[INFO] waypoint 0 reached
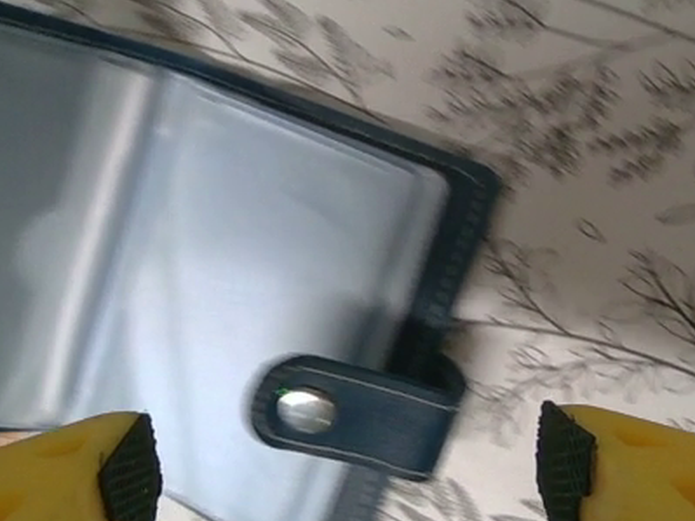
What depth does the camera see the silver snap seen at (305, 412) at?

133mm

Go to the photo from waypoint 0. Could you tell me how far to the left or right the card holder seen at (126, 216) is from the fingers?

55mm to the left

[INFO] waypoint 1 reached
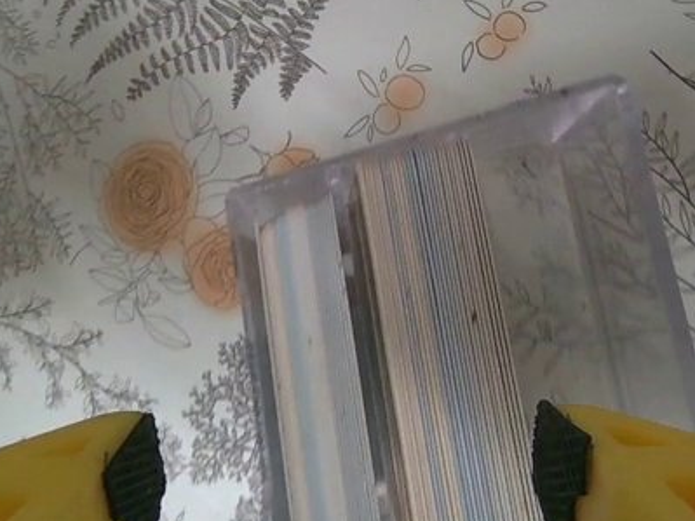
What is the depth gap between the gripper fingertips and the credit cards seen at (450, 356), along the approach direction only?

34mm

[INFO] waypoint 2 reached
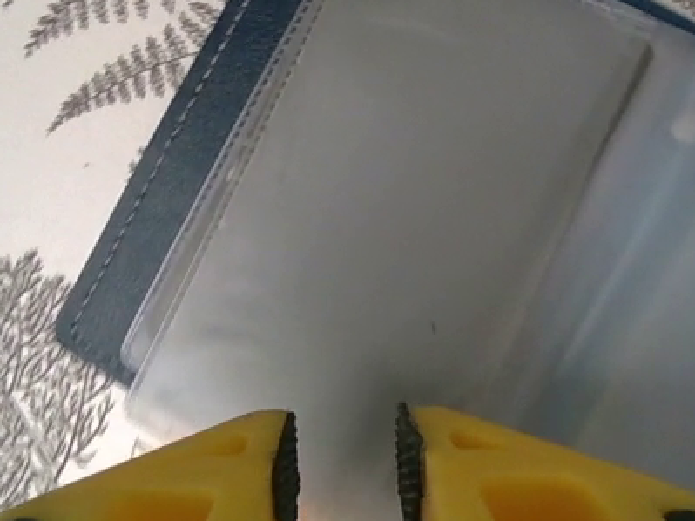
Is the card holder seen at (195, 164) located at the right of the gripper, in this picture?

No

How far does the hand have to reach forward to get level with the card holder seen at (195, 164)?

48mm

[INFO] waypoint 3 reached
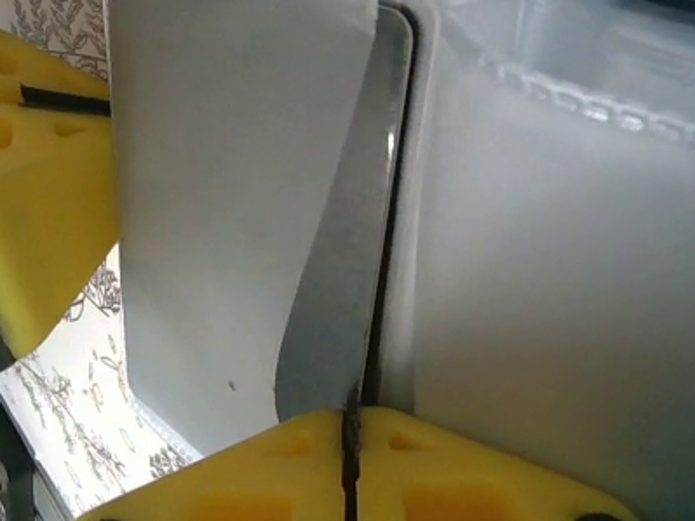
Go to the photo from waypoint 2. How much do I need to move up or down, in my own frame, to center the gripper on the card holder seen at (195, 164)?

20mm up

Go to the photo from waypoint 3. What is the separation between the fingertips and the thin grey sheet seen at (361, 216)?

35mm

